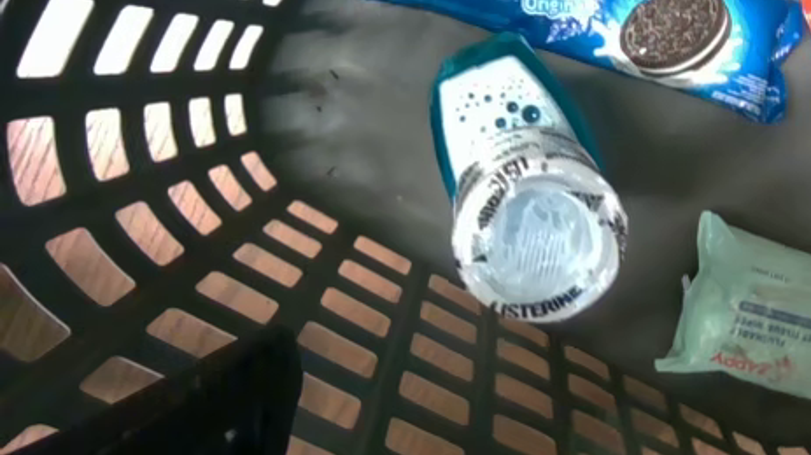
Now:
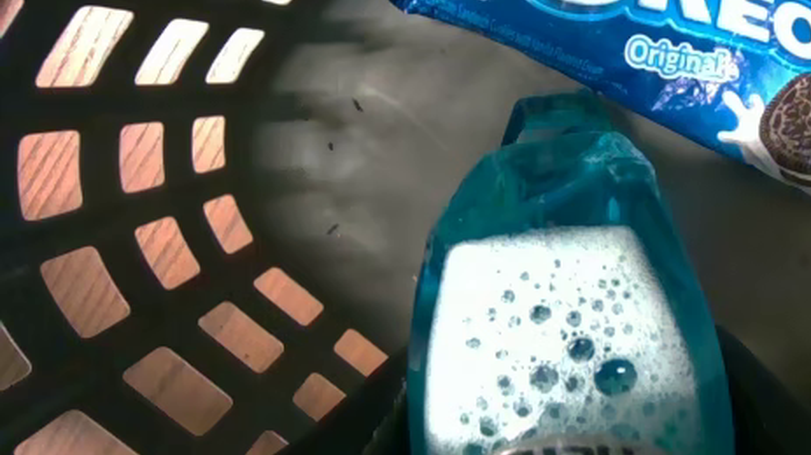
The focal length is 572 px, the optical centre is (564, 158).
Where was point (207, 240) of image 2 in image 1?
[249, 181]
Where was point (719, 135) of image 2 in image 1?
[594, 52]
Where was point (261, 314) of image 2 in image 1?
[299, 227]
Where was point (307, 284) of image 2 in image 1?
[322, 209]
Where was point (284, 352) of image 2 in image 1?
[322, 248]
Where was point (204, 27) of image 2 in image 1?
[229, 26]
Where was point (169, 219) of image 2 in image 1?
[218, 169]
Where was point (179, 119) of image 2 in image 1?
[217, 96]
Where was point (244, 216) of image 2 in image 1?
[266, 166]
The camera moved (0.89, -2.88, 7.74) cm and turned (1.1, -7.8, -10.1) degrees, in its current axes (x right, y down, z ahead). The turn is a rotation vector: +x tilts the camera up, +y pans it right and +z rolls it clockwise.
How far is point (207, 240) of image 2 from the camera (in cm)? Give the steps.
Match in image 1: (249, 181)
Lens distortion: small
With the camera's turn undone = (249, 181) rotated by (-1.1, 7.8, 10.1) degrees = (343, 145)
Disparity in x = 343 - 207 = 136 px
Pixels from centre = 343 - 564 = -221 px
Depth = (focal length × move right - pixels from centre × move ahead) / disparity = (572 × 0.89 - (-221) × 7.74) / 136 = (509.08 - (-1710.54)) / 136 = 2219.62 / 136 = 16.3 cm
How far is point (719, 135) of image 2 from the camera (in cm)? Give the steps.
Match in image 1: (594, 52)
Lens distortion: small
With the camera's turn undone = (594, 52) rotated by (-1.1, 7.8, 10.1) degrees = (690, 75)
Disparity in y = 75 - 135 = -60 px
Pixels from centre = 75 - 158 = -83 px
Depth = (focal length × move down - pixels from centre × move ahead) / disparity = (572 × (-2.88) - (-83) × 7.74) / (-60) = (-1647.36 - (-642.42)) / (-60) = -1004.94 / (-60) = 16.7 cm
